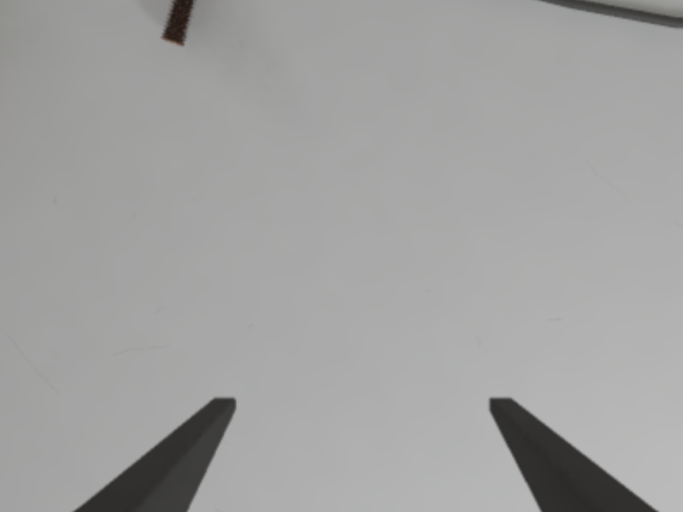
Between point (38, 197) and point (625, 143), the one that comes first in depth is point (625, 143).
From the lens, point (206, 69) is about 20.6 cm away.
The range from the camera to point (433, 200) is 19.2 cm.
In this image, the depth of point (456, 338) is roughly 20.3 cm.
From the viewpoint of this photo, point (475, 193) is 18.7 cm away.
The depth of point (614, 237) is 17.6 cm.
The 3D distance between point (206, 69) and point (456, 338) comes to 15.1 cm.
